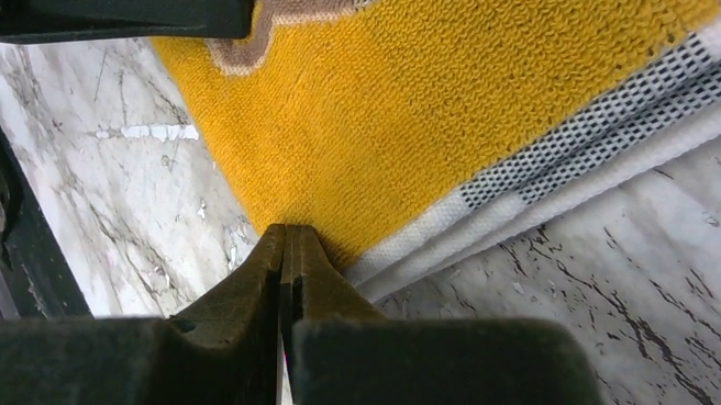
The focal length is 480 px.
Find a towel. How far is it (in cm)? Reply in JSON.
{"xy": [481, 44], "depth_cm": 9.6}
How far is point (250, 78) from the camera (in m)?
0.14
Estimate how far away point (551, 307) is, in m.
0.11
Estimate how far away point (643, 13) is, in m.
0.08
